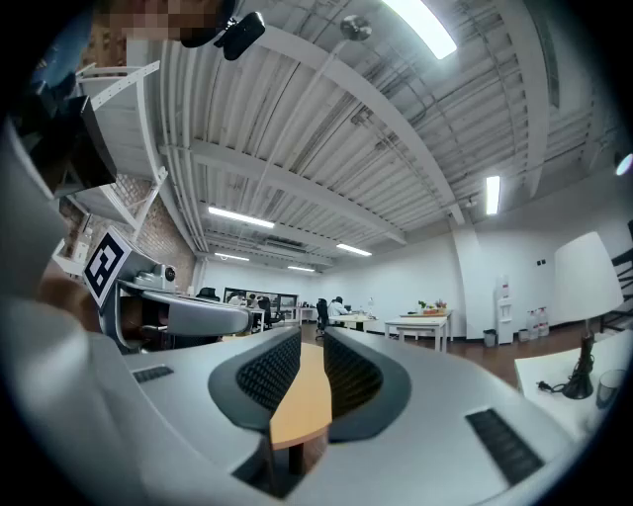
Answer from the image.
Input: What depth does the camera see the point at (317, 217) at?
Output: Estimated at 354 cm.
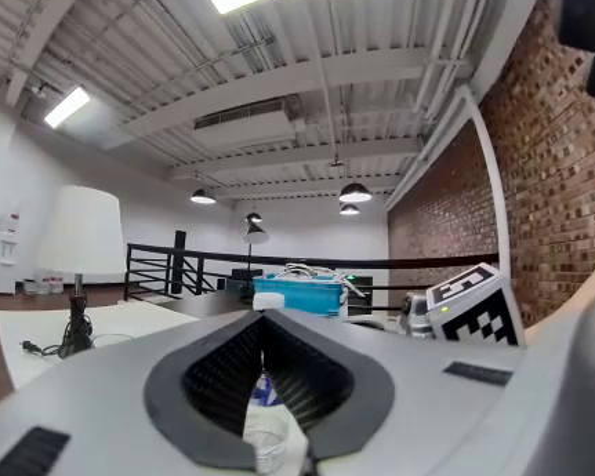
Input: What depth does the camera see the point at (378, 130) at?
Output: Estimated at 312 cm.
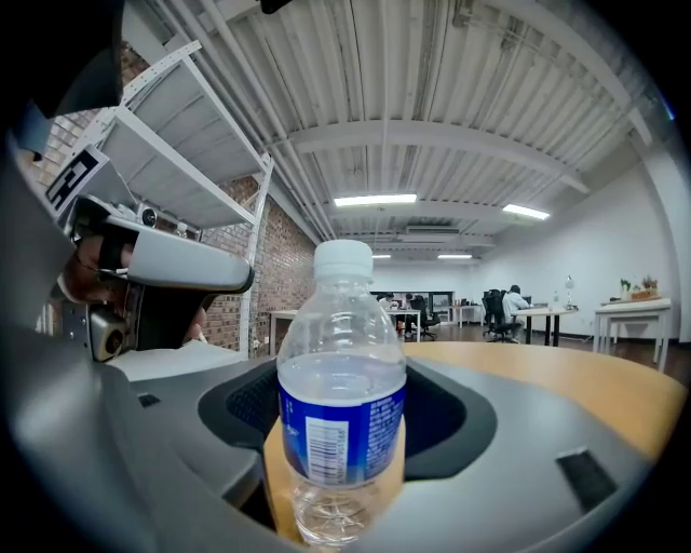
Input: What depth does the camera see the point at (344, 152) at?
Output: Estimated at 200 cm.
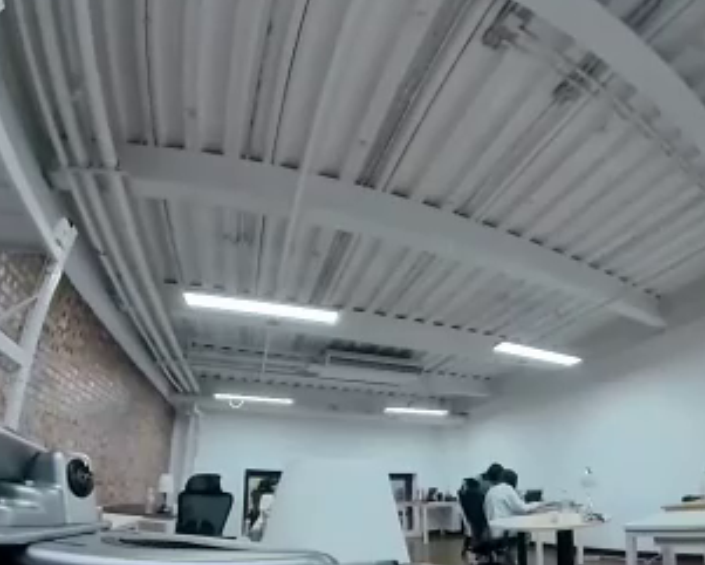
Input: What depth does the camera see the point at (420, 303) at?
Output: Estimated at 380 cm.
